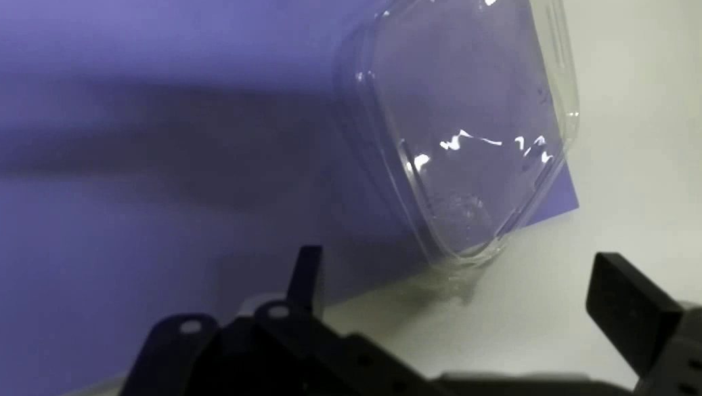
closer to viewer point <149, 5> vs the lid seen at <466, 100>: Point <149, 5>.
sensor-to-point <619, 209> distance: 360 mm.
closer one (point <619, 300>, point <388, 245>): Point <619, 300>.
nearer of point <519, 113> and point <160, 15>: Point <160, 15>.
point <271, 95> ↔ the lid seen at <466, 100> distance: 119 mm.
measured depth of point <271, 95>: 206 mm.
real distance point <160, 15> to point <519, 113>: 210 mm.
